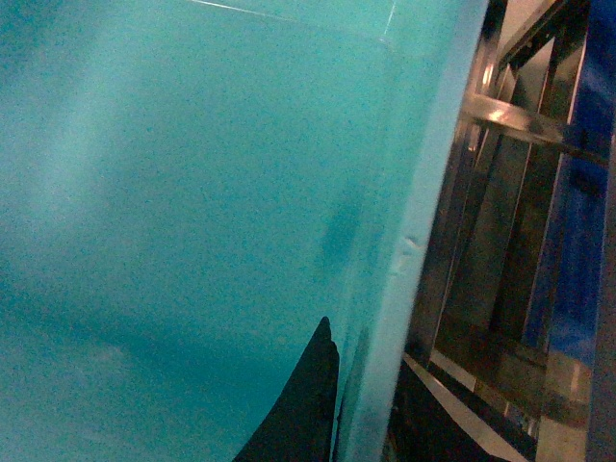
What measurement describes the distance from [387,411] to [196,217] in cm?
11.7

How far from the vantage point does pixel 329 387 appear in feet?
0.24

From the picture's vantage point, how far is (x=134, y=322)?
6.04 inches

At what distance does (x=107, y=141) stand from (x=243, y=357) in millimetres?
113

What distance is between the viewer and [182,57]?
0.570ft

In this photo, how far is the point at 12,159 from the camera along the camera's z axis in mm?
168

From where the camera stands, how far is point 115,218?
16.2cm

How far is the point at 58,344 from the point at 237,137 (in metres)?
0.11

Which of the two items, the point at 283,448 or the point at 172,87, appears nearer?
the point at 283,448

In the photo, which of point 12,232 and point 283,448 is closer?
point 283,448

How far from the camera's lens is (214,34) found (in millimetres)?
177

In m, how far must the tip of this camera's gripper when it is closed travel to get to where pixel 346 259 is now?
0.06

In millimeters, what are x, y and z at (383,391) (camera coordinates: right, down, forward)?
(13, 29, 72)

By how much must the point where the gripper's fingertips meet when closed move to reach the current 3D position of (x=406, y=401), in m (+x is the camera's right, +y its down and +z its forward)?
(0.008, 0.007, -0.031)

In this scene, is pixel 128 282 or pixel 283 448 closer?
pixel 283 448

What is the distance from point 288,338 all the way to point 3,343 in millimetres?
113

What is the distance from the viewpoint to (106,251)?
6.26 inches

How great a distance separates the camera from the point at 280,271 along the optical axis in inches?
6.12

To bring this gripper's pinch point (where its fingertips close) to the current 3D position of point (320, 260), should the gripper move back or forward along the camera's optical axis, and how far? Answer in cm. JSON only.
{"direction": "forward", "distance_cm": 5.6}

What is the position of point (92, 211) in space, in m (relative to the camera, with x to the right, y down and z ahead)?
(-0.094, -0.012, 0.163)

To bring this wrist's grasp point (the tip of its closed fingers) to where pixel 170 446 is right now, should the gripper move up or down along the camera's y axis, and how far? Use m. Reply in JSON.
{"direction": "down", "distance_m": 0.053}

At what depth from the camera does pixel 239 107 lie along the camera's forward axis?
166mm

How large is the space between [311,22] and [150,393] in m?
0.17

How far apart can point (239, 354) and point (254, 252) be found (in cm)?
4.1

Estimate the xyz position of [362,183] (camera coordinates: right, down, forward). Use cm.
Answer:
(2.0, -2.3, 16.3)
